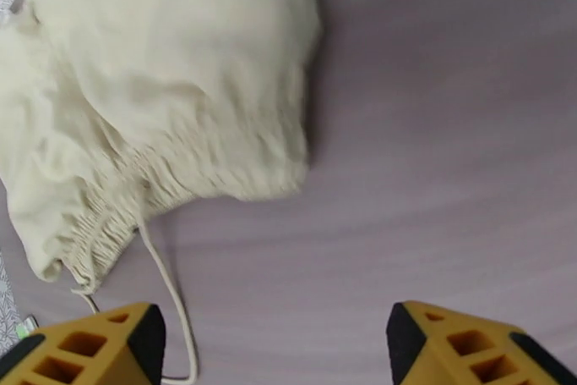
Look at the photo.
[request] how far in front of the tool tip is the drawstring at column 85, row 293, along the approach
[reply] 6.5 inches
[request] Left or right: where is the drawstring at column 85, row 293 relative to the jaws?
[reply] left
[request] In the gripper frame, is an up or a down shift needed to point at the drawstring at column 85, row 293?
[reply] down
